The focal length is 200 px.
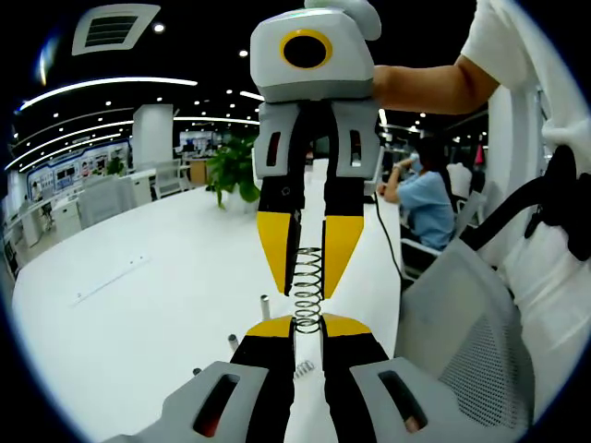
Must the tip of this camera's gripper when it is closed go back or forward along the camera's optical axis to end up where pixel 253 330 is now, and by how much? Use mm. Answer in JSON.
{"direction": "back", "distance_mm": 32}

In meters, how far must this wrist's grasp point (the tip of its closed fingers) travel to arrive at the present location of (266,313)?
0.18

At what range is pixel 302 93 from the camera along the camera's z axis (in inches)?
4.30

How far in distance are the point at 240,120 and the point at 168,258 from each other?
646.8 centimetres

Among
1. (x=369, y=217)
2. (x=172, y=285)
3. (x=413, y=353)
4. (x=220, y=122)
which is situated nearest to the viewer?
(x=413, y=353)

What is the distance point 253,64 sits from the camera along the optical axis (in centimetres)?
8.8

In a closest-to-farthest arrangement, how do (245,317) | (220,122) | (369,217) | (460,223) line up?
(245,317), (369,217), (460,223), (220,122)

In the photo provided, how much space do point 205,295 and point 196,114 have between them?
648.8cm

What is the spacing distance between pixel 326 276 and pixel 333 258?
10mm

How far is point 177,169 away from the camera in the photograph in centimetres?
247.4

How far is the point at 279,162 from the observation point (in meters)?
0.12

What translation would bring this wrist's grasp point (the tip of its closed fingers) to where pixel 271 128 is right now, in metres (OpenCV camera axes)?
(-0.024, -0.124, 0.004)

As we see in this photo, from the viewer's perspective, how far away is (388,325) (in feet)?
0.92

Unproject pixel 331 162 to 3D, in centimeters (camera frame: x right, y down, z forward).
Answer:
(1.7, -3.8, 11.4)

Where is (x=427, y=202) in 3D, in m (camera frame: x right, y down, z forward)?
(0.652, -0.120, 0.876)

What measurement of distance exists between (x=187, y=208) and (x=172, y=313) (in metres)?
0.63

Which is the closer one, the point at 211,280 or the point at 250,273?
the point at 211,280

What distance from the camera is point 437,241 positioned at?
3.088ft

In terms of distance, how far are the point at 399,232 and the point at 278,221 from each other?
0.65 meters

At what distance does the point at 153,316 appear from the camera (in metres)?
0.25

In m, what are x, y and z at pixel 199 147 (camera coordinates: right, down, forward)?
(-3.216, -2.428, 5.109)

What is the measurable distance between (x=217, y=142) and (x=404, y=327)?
21.728ft

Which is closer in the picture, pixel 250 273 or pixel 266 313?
pixel 266 313

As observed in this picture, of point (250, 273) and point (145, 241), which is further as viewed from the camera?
point (145, 241)

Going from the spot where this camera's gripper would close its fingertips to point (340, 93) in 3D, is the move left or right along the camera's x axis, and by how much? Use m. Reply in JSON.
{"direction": "right", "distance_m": 0.021}

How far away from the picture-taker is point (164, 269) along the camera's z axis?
375mm

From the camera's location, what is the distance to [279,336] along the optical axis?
81 millimetres
